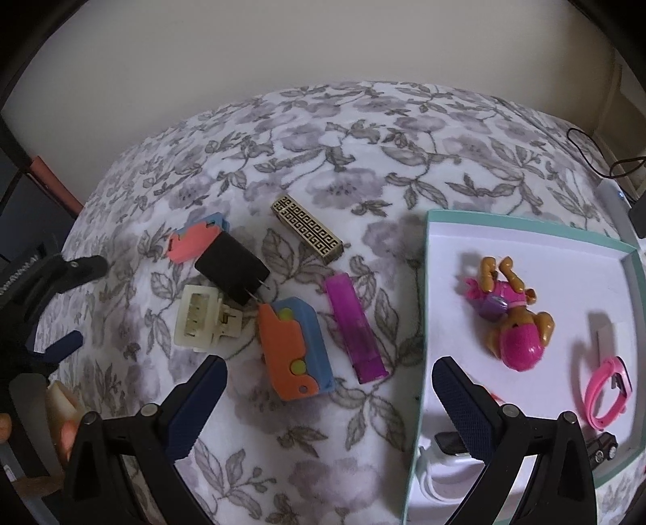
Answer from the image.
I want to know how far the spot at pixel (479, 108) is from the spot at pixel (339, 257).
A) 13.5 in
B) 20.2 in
A
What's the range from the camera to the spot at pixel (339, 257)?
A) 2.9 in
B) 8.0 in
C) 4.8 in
B
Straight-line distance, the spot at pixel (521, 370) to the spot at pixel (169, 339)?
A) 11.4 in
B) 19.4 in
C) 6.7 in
A
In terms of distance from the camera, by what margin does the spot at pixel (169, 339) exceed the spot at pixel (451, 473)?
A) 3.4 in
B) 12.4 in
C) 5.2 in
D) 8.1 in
A
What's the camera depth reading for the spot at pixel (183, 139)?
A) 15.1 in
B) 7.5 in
A
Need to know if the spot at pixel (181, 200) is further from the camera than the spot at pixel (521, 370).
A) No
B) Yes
B
